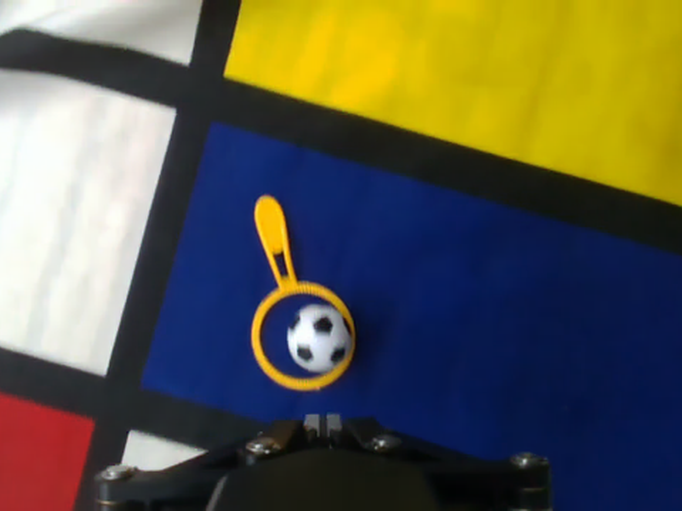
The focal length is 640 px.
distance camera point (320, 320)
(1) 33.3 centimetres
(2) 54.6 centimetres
1
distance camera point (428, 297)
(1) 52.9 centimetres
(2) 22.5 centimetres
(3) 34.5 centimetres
3
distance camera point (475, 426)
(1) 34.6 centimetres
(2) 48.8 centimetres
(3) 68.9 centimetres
1
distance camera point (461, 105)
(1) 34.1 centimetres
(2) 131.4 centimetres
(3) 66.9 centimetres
1
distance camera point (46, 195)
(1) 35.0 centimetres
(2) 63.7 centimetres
1
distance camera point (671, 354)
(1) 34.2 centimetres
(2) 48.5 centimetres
1
